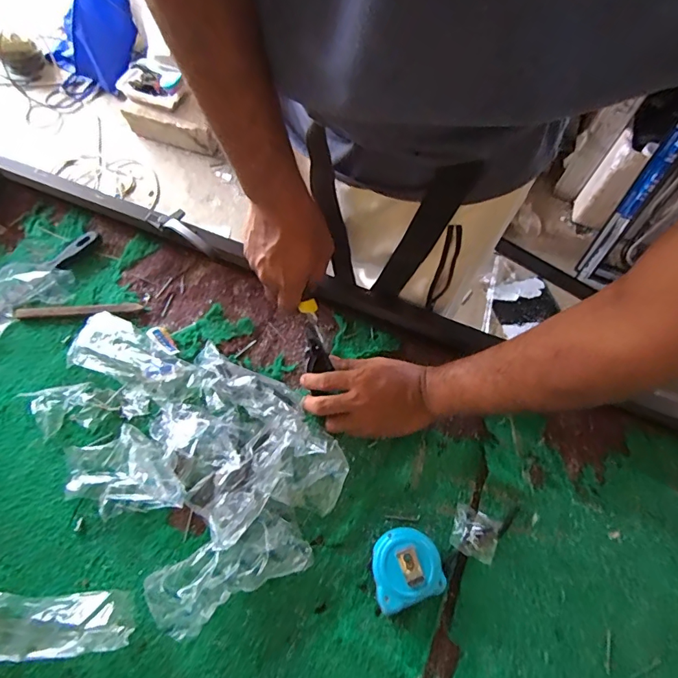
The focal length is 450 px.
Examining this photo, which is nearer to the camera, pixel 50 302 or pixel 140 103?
pixel 50 302

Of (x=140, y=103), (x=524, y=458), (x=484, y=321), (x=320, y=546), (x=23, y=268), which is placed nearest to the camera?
(x=320, y=546)

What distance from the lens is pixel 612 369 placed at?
29.8cm

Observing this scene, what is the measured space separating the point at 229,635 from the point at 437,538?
22.6 centimetres

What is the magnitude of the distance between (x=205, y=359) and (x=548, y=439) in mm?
416

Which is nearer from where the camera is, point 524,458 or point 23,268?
point 524,458

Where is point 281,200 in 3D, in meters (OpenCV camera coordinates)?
(-0.053, -0.129, 0.415)

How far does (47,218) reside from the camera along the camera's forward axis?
0.643m

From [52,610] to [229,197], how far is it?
1.349 meters

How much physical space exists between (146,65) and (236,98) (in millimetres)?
1591

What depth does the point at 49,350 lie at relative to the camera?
0.556 m

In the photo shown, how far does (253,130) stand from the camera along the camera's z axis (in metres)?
0.375

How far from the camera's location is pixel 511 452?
20.00 inches

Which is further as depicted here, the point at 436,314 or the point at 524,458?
the point at 436,314

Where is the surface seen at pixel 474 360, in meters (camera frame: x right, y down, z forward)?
(0.131, 0.020, 0.429)

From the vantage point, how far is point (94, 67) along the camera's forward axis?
5.633 ft

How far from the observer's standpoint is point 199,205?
1.539 meters

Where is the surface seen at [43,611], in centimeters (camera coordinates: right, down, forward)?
(-27.1, 25.0, 40.8)

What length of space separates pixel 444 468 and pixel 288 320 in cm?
26.3

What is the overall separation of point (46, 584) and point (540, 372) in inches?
20.16

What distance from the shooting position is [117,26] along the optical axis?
1.708 metres

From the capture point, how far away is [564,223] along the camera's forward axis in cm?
150.1

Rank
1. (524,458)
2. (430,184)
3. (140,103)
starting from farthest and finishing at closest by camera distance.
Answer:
1. (140,103)
2. (524,458)
3. (430,184)
